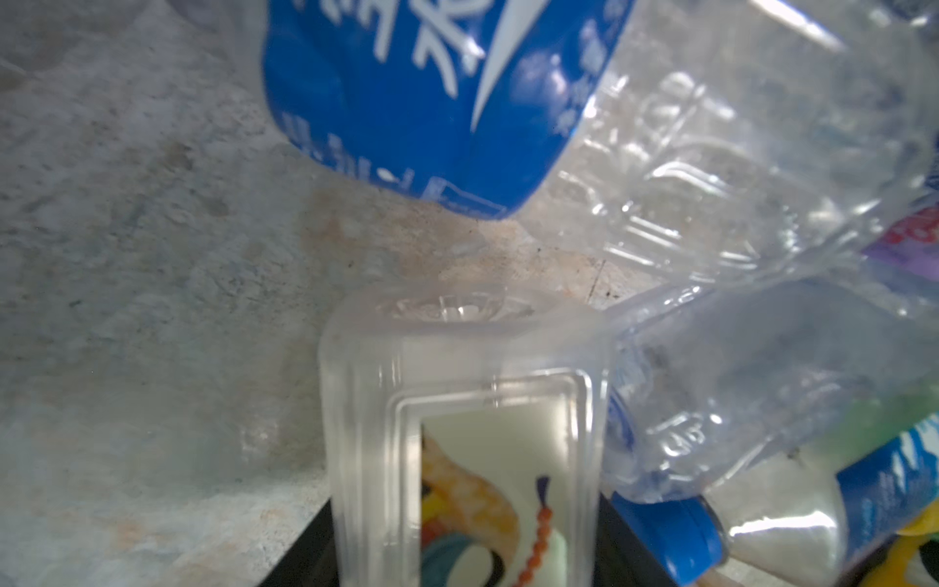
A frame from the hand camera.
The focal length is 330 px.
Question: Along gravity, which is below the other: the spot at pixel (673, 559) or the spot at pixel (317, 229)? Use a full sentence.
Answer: Of the spot at pixel (673, 559) and the spot at pixel (317, 229), the spot at pixel (317, 229) is lower.

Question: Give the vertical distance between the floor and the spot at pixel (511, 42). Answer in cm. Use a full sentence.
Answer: Measured up from the floor, the spot at pixel (511, 42) is at 6.0 centimeters.

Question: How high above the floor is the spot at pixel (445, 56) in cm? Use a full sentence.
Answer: Measured up from the floor, the spot at pixel (445, 56) is at 5.8 centimeters.

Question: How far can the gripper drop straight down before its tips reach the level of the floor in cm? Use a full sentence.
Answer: To bring its tips level with the floor, the hand must descend 2.7 centimeters.

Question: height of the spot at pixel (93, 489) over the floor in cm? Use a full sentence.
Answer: The spot at pixel (93, 489) is 0.0 centimeters above the floor.

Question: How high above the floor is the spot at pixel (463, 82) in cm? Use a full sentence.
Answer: Measured up from the floor, the spot at pixel (463, 82) is at 5.7 centimeters.

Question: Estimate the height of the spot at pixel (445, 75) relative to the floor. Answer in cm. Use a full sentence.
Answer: Relative to the floor, the height of the spot at pixel (445, 75) is 5.7 centimeters.

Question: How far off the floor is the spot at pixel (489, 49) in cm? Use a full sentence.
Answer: The spot at pixel (489, 49) is 6.0 centimeters above the floor.

